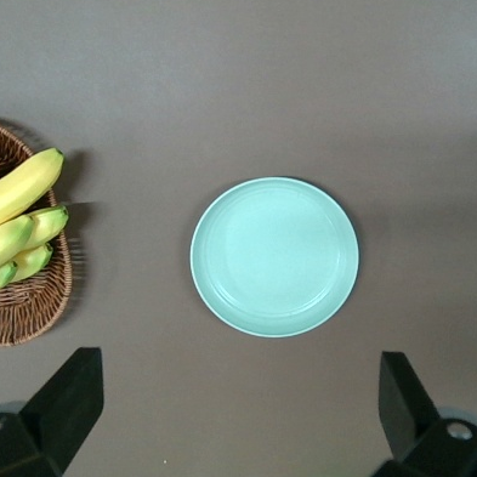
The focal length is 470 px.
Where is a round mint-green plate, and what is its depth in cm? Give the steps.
Pixel: (274, 256)
Edges: (191, 257), (358, 257)
Size in pixels = 358 - 191 = 167 px
True size ~ 19.9 cm
Depth = focal length * true size / size in pixels = 470 * 19.9 / 167 = 56.0 cm
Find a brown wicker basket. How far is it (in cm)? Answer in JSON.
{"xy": [16, 313], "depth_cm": 58.3}
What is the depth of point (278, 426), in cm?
62.9
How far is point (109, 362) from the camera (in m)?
0.61
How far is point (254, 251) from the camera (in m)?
0.58
